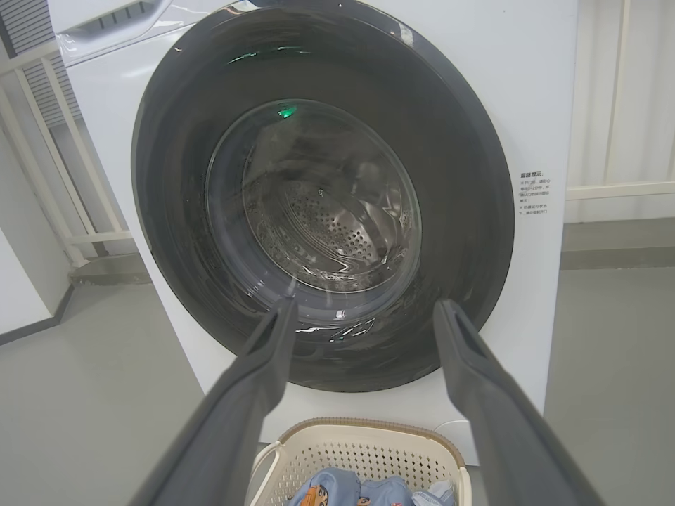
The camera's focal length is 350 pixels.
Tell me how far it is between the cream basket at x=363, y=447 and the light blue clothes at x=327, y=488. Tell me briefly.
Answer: About 0.095 m.
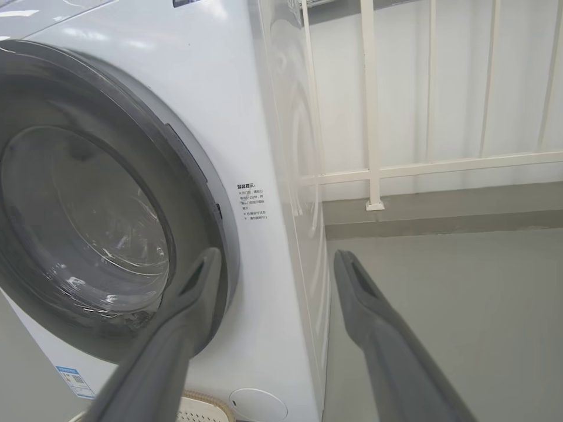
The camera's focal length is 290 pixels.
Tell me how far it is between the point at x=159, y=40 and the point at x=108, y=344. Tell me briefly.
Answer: About 0.467 m.
